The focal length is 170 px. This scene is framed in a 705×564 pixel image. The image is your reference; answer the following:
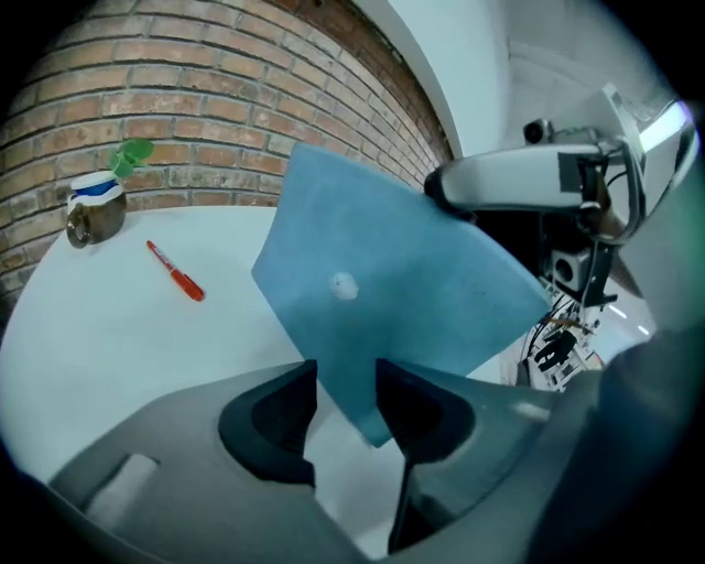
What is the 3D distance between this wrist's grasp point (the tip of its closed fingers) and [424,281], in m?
0.068

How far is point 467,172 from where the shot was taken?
0.056 m

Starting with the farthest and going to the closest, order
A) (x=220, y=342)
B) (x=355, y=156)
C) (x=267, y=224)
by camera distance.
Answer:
(x=355, y=156)
(x=267, y=224)
(x=220, y=342)

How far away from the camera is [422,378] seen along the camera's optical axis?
64 mm

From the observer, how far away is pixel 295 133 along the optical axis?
0.390m

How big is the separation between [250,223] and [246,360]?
0.266m

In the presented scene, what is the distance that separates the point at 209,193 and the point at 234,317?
0.424 m

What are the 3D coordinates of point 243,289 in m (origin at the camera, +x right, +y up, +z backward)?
(-0.112, -0.011, -0.163)

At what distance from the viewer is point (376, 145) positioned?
0.608m

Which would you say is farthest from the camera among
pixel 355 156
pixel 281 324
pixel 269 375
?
pixel 355 156

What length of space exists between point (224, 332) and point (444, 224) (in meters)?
0.173

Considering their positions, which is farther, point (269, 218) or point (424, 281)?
point (269, 218)

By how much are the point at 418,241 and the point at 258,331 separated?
143 mm

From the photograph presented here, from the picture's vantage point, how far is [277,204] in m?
0.503

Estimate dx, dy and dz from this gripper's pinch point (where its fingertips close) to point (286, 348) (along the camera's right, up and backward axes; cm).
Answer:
(-6.1, -0.7, -2.2)

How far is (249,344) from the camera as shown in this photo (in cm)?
12.1

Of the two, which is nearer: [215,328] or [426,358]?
[426,358]

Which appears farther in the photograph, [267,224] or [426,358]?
[267,224]

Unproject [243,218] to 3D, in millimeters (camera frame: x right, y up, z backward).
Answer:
(-206, 119, -289)

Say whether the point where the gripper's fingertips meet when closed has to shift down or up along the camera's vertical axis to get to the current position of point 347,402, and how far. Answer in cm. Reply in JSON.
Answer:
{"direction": "down", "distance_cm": 3.7}

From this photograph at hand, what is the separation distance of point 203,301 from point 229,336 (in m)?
0.049

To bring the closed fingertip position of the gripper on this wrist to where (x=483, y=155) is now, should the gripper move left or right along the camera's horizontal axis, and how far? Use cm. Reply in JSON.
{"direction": "right", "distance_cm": 5.0}

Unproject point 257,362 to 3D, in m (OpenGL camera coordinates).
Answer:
(-0.071, -0.066, -0.112)

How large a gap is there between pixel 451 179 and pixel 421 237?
0.101 feet

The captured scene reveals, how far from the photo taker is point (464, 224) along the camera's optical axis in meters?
0.070

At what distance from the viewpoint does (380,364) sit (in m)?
0.101

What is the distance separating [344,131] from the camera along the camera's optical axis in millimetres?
479
